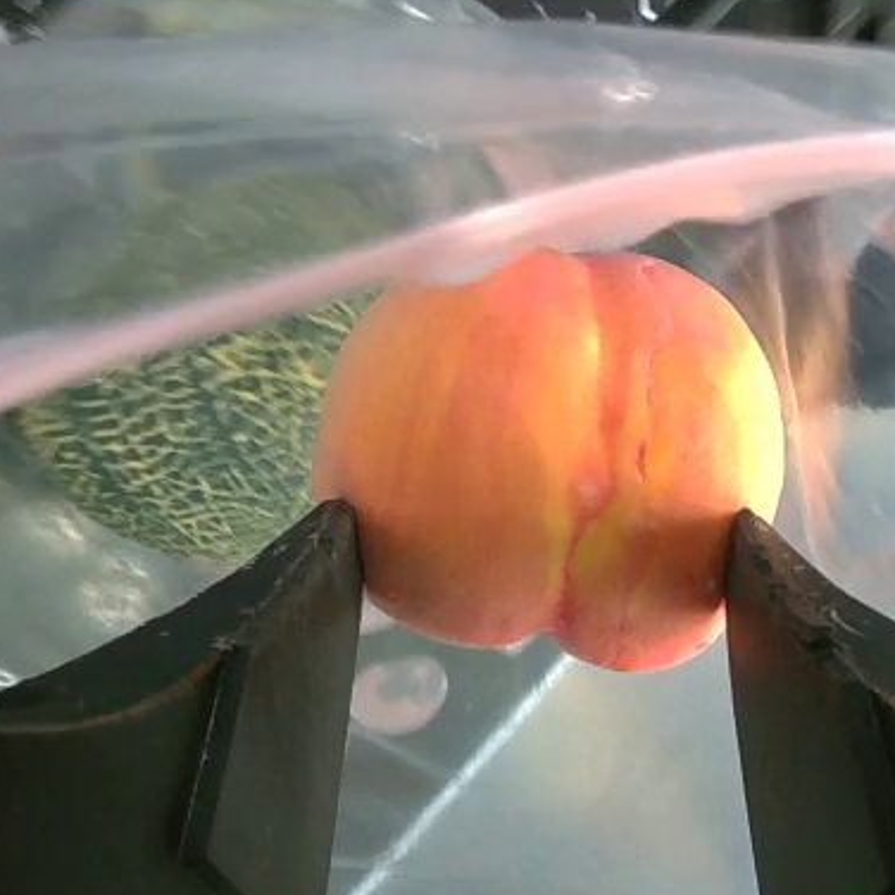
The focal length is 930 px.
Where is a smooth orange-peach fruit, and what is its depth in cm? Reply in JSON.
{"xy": [551, 434], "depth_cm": 13.7}
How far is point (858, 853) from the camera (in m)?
0.078
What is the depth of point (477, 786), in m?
0.463
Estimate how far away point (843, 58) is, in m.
0.239
